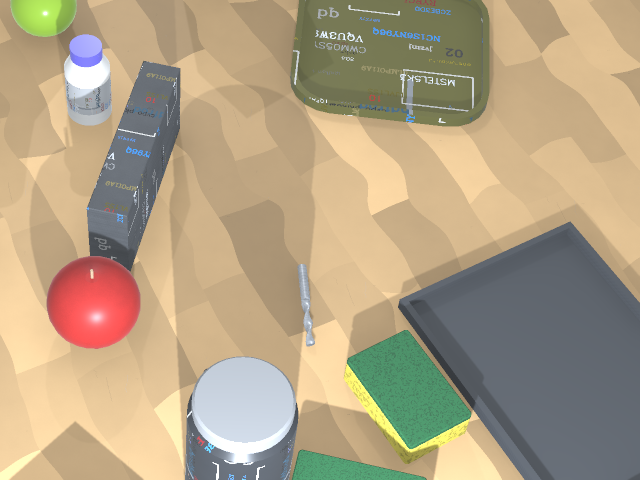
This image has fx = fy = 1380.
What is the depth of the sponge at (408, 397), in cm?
116.3
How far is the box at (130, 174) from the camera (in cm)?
131.1
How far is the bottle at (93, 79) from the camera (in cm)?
128.8
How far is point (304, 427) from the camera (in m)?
1.160
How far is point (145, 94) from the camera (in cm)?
125.4
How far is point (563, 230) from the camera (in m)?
1.297
